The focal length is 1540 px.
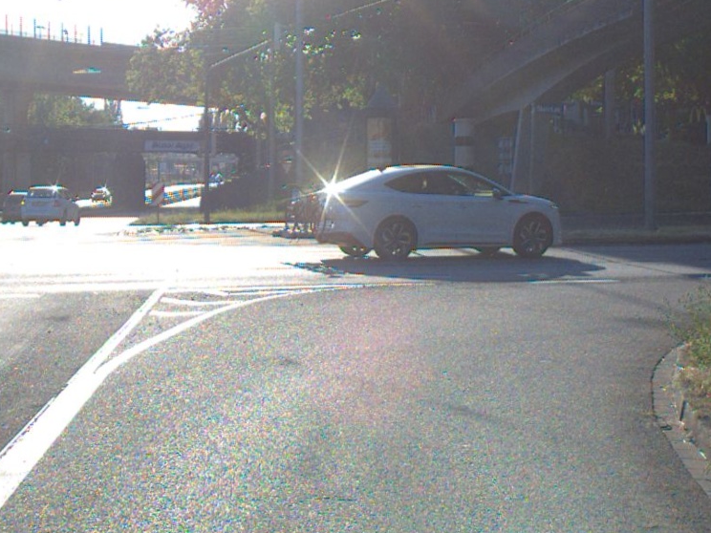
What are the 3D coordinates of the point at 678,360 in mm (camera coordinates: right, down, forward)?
(2752, 765, 13337)

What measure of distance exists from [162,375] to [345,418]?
2394 millimetres

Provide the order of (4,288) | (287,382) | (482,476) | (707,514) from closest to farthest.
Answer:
(707,514)
(482,476)
(287,382)
(4,288)

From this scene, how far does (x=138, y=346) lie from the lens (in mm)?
13880

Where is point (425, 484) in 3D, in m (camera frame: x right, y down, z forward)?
(0.35, 1.03, 7.76)

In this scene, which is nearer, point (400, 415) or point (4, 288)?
point (400, 415)

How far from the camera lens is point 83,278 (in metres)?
22.8

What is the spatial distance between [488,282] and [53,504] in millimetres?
15221

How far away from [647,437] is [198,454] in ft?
8.84

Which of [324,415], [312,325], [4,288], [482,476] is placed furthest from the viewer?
[4,288]

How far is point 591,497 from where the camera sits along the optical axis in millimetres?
7616

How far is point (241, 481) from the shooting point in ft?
25.5

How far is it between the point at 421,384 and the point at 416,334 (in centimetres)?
352

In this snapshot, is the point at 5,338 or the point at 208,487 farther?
the point at 5,338

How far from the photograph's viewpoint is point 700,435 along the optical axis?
9.49m

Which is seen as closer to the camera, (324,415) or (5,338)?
(324,415)

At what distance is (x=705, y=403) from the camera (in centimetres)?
998

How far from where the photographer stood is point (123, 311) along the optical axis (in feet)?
56.7

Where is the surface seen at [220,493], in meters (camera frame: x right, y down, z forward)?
(-0.66, 1.05, 7.58)

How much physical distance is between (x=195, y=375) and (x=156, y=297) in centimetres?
755

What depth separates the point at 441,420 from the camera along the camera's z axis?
9869 mm

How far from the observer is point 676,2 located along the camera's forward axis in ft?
158

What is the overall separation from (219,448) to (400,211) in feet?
60.7
